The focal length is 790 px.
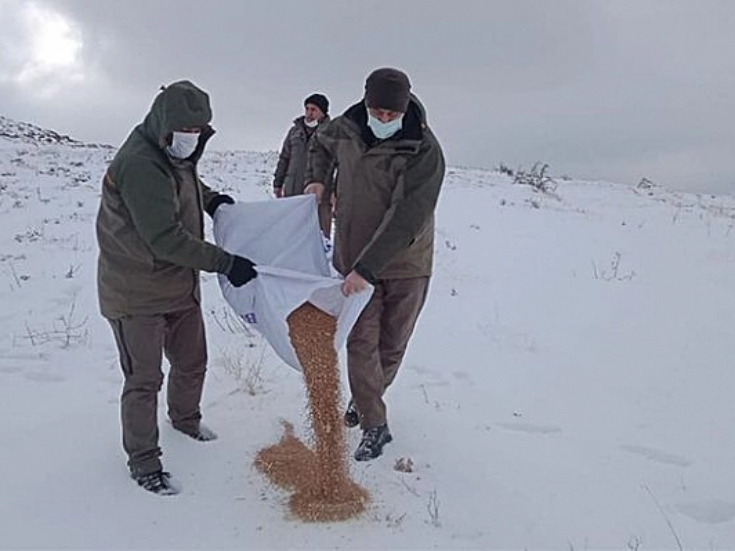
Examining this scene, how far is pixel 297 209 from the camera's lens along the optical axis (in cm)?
376

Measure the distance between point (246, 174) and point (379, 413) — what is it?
38.5ft

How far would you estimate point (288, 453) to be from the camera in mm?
3741

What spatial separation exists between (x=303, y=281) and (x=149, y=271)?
2.23 ft

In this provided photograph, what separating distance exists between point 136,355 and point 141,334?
9cm

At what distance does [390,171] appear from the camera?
3.67m

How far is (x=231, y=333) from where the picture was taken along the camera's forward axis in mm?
5744

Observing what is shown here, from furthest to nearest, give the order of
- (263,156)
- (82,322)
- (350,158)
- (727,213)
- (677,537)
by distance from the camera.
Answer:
1. (263,156)
2. (727,213)
3. (82,322)
4. (350,158)
5. (677,537)

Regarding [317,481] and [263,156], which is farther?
[263,156]

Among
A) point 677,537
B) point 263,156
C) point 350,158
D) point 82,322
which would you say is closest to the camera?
point 677,537

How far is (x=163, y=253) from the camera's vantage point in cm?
322

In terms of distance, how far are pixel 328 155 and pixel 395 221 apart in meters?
0.69

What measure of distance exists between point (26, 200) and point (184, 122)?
30.4 feet

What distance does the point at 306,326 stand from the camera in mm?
3547

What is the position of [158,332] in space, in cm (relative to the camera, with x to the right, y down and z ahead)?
(-93, 25, 348)

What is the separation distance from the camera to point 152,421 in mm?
3467

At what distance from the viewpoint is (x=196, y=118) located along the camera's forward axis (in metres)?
3.25

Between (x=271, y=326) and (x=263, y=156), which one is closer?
(x=271, y=326)

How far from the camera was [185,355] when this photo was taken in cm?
381

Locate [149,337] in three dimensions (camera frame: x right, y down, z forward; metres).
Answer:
(-0.96, 0.27, 3.44)

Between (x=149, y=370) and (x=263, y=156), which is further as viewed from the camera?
(x=263, y=156)

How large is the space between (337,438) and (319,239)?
97 centimetres

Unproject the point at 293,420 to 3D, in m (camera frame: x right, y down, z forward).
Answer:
(-0.39, 0.77, 4.17)
